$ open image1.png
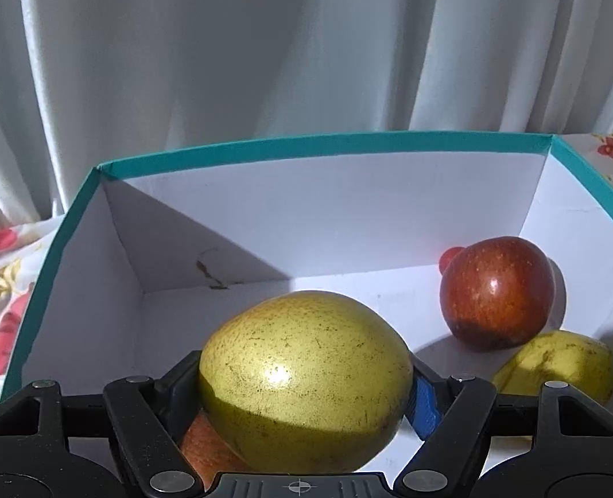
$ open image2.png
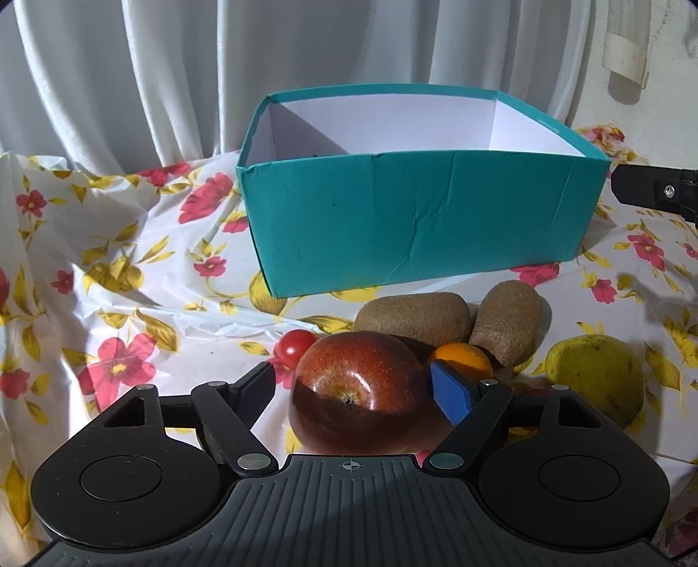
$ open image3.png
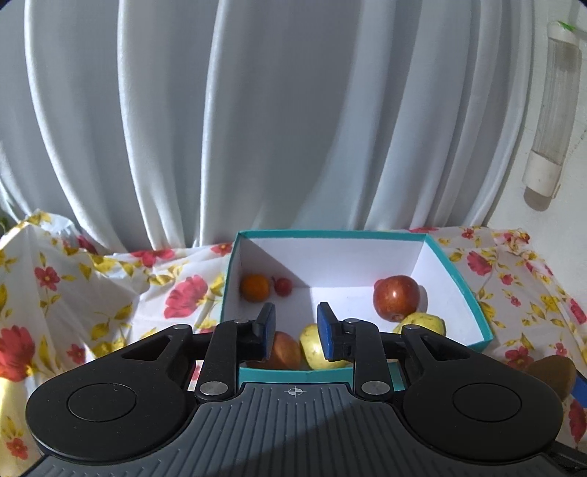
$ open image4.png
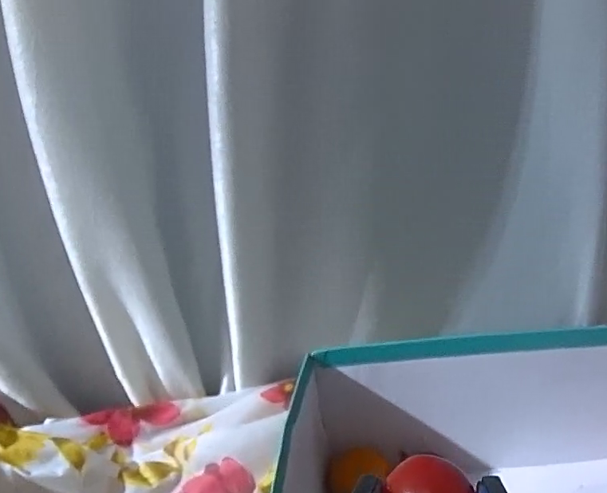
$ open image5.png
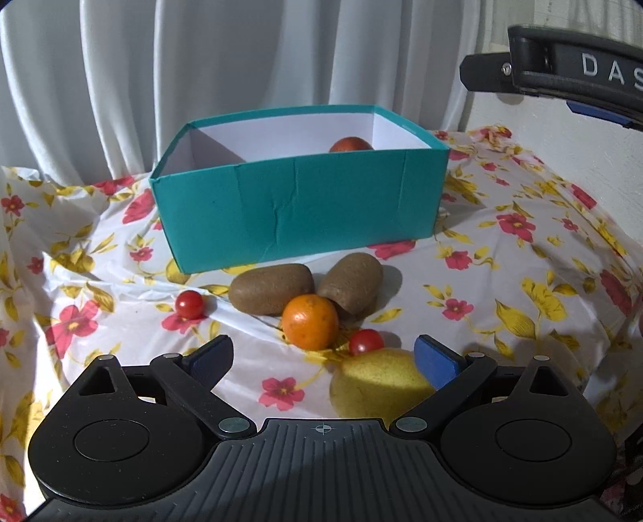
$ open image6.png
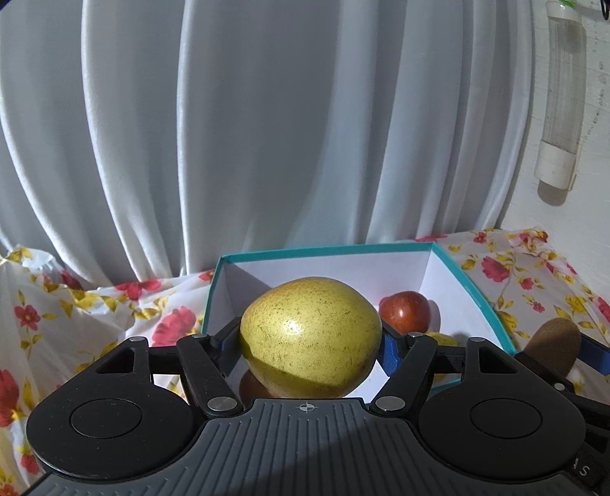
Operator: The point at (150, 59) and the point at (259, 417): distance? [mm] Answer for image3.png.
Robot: 407
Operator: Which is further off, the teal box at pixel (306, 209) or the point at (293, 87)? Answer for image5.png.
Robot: point at (293, 87)
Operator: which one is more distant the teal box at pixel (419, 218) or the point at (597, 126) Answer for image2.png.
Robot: point at (597, 126)
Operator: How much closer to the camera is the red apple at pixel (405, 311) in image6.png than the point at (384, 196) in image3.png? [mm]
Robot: 221
